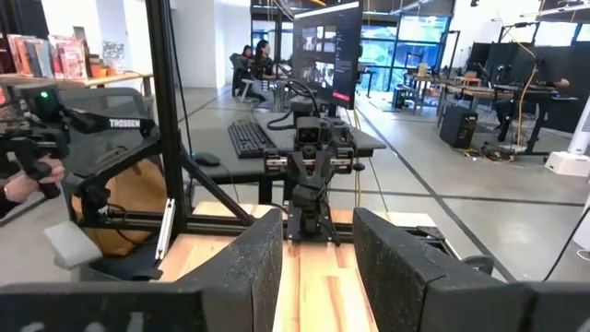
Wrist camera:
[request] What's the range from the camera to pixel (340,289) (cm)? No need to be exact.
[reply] I'd say 67 cm.
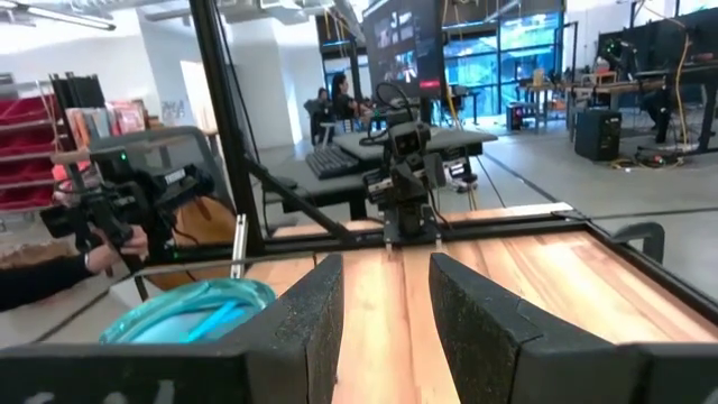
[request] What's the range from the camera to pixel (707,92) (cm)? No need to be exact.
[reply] I'd say 386 cm.
